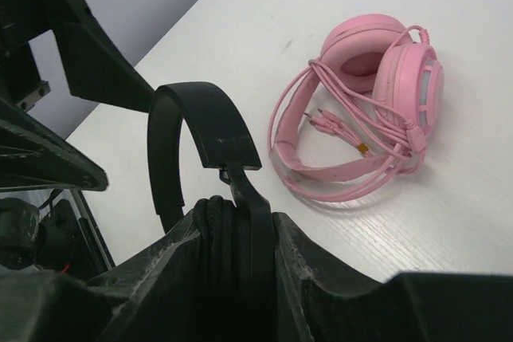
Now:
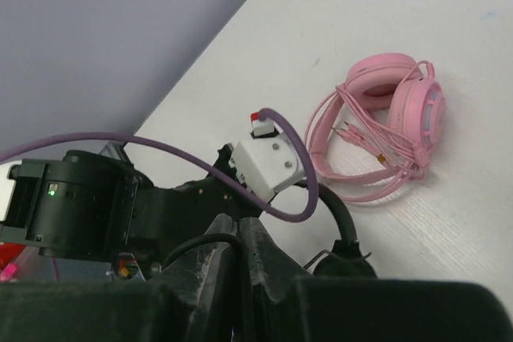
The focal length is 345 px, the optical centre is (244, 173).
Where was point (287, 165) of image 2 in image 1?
moved
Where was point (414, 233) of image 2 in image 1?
[406, 241]
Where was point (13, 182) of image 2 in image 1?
moved
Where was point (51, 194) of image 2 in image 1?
moved
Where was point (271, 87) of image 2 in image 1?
[234, 73]
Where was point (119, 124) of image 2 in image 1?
[58, 117]
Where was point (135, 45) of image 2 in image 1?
hidden
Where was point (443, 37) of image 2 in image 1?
[433, 13]
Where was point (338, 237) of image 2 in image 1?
hidden
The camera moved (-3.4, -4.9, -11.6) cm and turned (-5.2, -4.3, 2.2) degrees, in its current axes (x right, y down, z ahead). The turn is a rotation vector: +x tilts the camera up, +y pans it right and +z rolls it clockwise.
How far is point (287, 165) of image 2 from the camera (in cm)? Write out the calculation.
Match in image 1: it moved, so can't triangulate
Depth by eye ≈ 30.1 cm
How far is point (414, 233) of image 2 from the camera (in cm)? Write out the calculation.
Match in image 1: (406, 241)
Lens distortion: small
Corrected for the turn = (406, 241) rotated by (5.2, 4.3, -2.2) degrees = (438, 204)
Shift in y = 204 − 233 = -29 px
Pixels from centre = 204 − 173 = 31 px
Depth = (focal length × move down − pixels from centre × move ahead) / shift = (345 × (-4.9) − 31 × (-11.6)) / (-29) = (-1690.5 − (-359.6)) / (-29) = -1330.9 / (-29) = 45.9 cm
